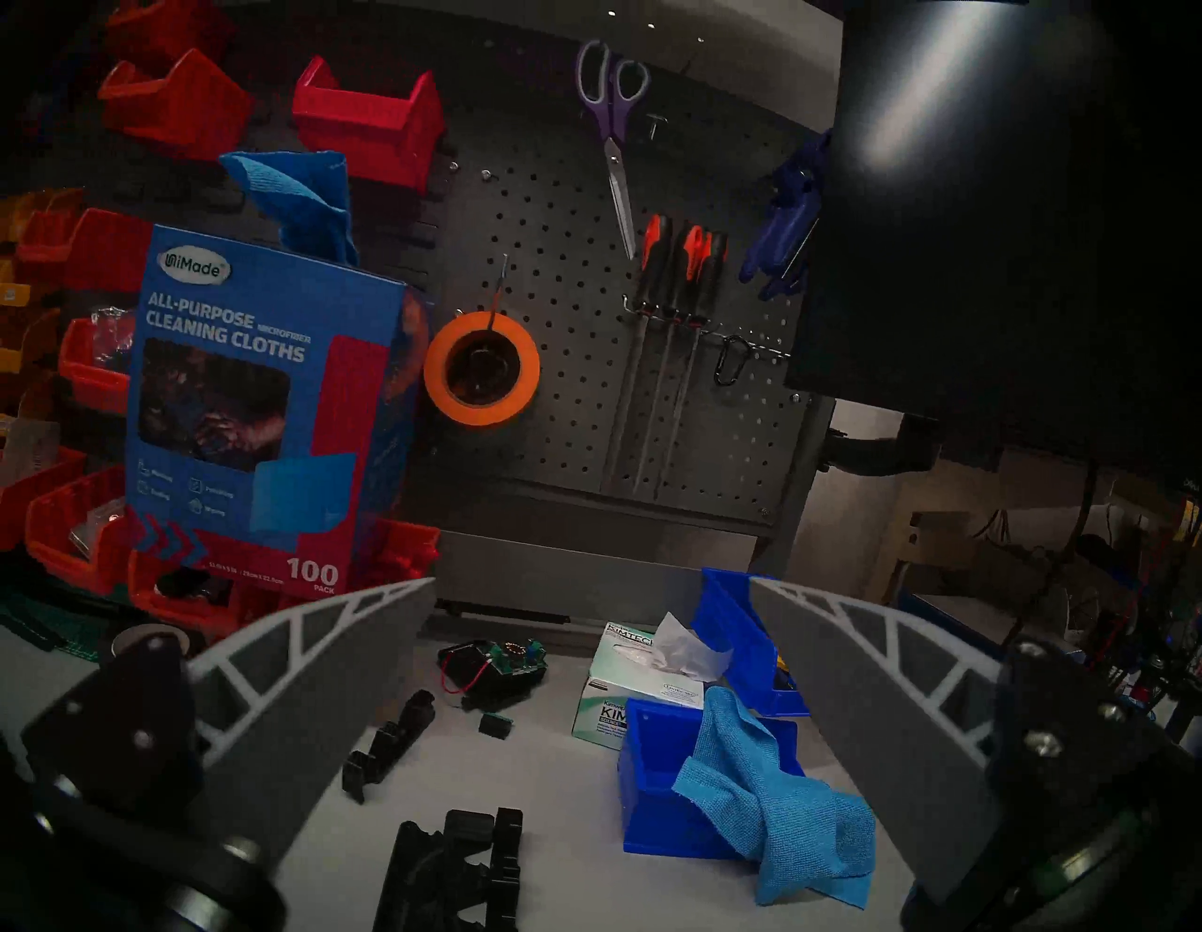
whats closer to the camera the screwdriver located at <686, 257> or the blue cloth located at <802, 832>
the blue cloth
